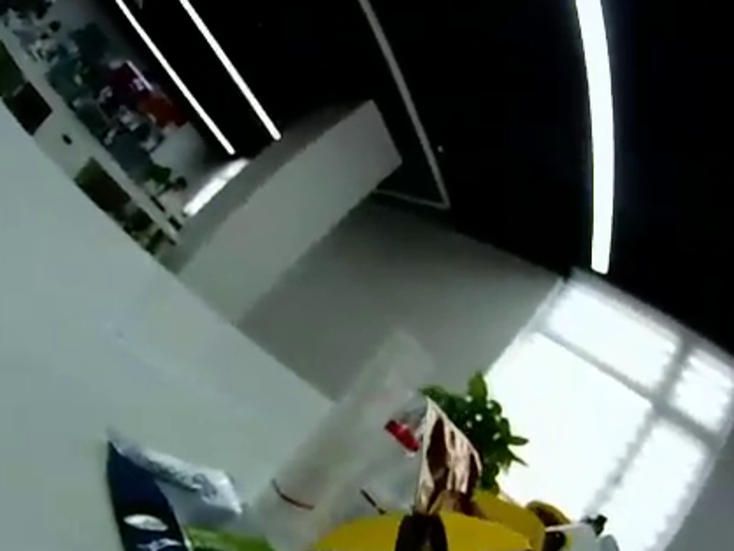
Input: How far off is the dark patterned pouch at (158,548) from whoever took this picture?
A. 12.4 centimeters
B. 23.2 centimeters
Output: A. 12.4 centimeters
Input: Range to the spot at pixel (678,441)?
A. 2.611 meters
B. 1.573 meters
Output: B. 1.573 meters
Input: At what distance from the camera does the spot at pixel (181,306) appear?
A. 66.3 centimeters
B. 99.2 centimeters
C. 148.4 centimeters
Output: A. 66.3 centimeters
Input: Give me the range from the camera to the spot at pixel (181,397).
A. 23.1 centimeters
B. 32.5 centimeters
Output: B. 32.5 centimeters
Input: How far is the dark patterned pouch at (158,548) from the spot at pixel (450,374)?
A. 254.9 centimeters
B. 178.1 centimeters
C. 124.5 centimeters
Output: A. 254.9 centimeters
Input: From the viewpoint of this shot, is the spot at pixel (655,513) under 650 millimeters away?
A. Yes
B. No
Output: B. No
